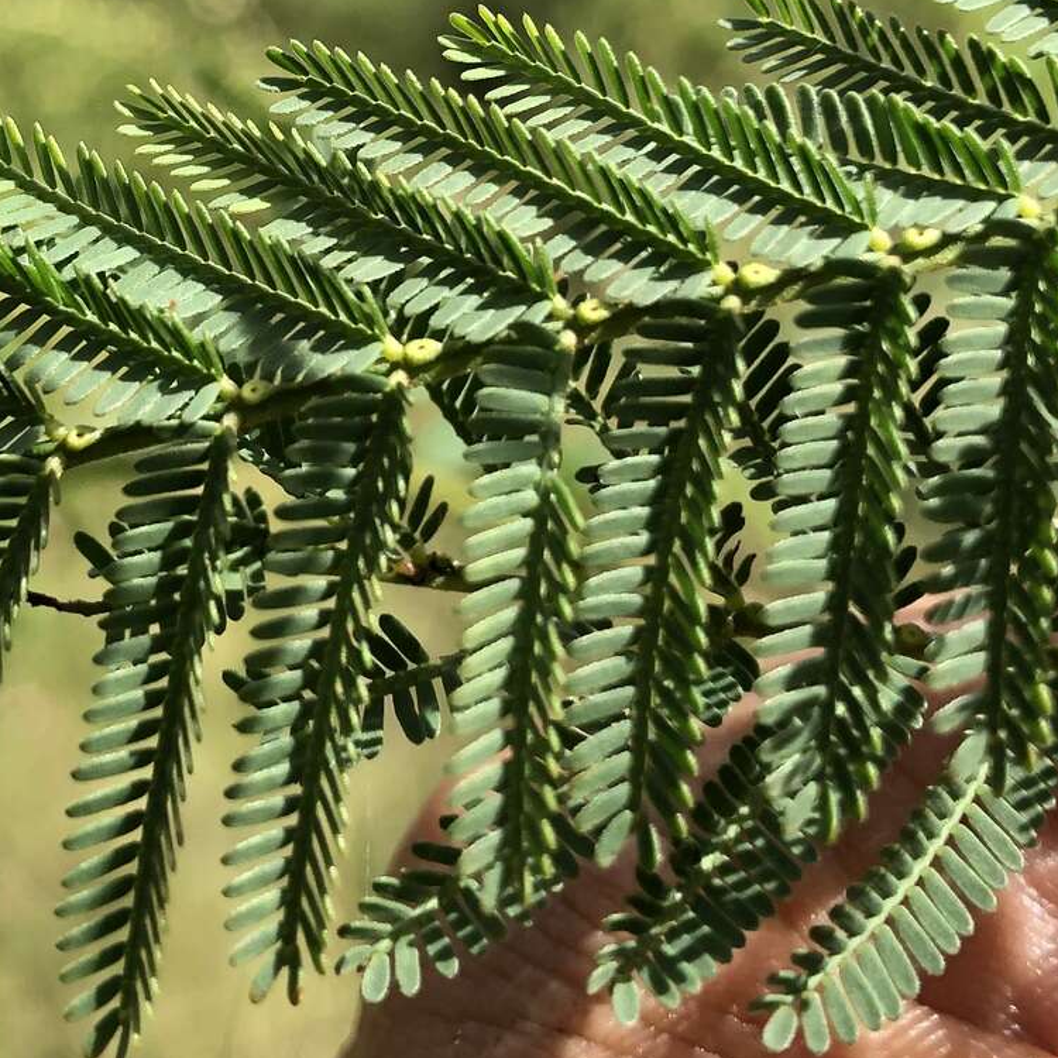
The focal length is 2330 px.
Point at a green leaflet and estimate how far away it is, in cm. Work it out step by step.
Position in the image: (801, 645)
Edges: (680, 998), (895, 270)
Apparent size = √((895 - 680)² + (998 - 270)²) = 759 px
Actual size ≈ 3.5 cm
Depth = focal length · actual size / apparent size = 2330 · 3.5 / 759 = 10.7 cm
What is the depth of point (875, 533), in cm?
10.7
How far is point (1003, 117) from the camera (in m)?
0.113
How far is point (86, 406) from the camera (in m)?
0.111
